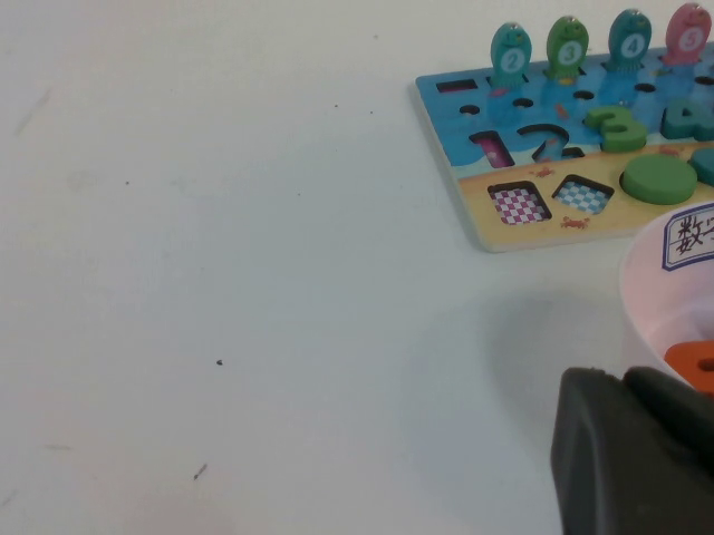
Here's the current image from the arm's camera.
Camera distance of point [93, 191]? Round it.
44 centimeters
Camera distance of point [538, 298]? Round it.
35 centimeters
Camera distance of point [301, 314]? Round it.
35 centimeters
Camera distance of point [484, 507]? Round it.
26 centimeters
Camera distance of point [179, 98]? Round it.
52 centimeters
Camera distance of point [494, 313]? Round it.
34 centimeters
